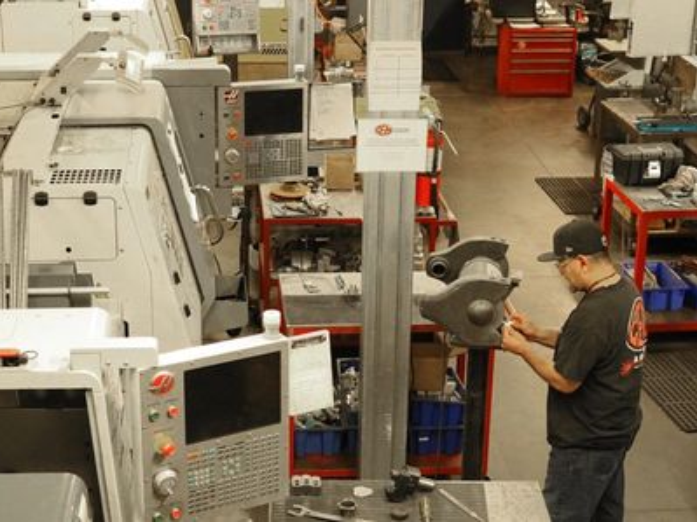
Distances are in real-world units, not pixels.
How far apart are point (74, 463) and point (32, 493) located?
60 cm

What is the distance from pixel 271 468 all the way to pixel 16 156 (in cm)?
154

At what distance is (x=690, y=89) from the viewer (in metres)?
8.65

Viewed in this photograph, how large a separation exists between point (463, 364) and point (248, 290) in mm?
2102

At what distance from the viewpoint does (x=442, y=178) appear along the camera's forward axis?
32.7ft

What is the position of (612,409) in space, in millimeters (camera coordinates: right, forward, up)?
(920, 4562, -518)

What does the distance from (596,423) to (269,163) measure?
6.55ft

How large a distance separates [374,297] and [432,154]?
8.05ft

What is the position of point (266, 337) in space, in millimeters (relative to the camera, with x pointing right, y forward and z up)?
(-210, 3325, -196)

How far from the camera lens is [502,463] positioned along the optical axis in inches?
240

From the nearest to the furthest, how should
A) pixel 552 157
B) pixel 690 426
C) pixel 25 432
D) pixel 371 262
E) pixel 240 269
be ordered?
1. pixel 25 432
2. pixel 371 262
3. pixel 690 426
4. pixel 240 269
5. pixel 552 157

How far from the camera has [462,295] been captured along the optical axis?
14.3 ft

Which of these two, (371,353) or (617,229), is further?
(617,229)

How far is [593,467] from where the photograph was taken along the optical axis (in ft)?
15.2

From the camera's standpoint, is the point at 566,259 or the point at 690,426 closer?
the point at 566,259

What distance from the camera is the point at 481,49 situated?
14.1 metres

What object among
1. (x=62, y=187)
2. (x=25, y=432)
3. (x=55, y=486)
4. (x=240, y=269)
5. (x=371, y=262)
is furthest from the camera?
(x=240, y=269)

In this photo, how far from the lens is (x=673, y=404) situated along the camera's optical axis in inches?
262

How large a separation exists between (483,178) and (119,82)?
5.37m

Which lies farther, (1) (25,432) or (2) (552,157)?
(2) (552,157)

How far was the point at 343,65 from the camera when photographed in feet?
32.2

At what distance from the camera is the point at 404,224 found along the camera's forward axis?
4824 millimetres

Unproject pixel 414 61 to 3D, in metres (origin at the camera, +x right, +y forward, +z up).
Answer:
(0.24, 4.62, 0.71)
